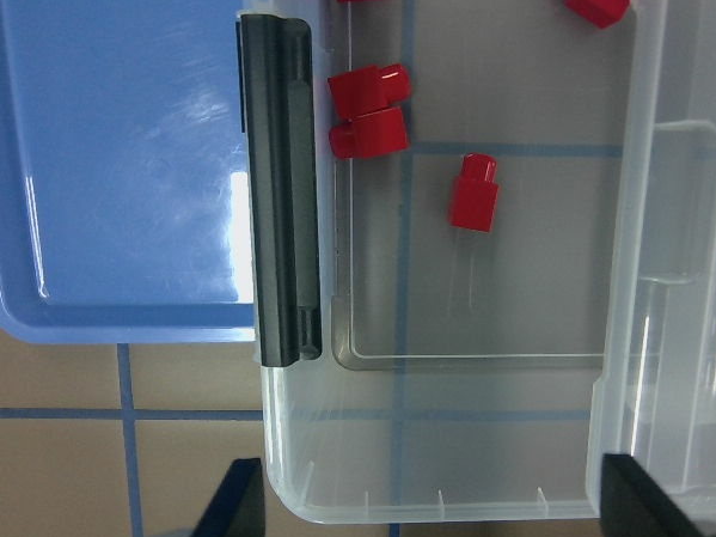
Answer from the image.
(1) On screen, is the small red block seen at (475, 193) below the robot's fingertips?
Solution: No
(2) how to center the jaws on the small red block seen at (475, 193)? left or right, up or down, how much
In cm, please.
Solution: Right by 5.3 cm; up by 8.5 cm
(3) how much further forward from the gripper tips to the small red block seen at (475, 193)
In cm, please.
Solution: 27.1 cm
